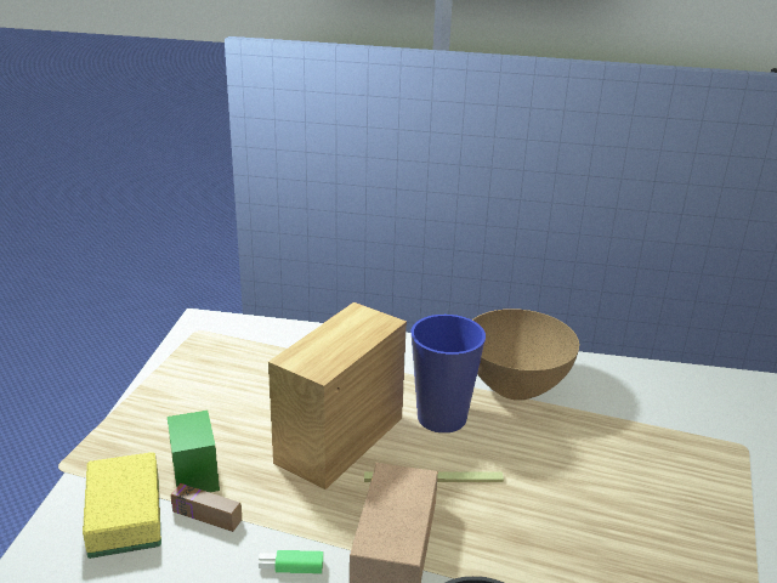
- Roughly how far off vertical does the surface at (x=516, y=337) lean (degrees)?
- 28 degrees
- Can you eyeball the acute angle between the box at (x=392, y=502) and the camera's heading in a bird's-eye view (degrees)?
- 9 degrees
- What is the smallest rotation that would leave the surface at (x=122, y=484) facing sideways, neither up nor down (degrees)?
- 90 degrees
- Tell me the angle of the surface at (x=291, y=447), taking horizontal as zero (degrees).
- 90 degrees
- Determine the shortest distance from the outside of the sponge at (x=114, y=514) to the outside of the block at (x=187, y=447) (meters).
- 0.015 m
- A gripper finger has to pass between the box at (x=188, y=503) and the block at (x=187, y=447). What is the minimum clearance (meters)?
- 0.004 m
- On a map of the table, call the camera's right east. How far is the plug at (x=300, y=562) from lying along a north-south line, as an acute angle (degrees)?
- 90 degrees
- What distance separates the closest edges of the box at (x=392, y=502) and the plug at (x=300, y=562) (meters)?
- 0.026 m
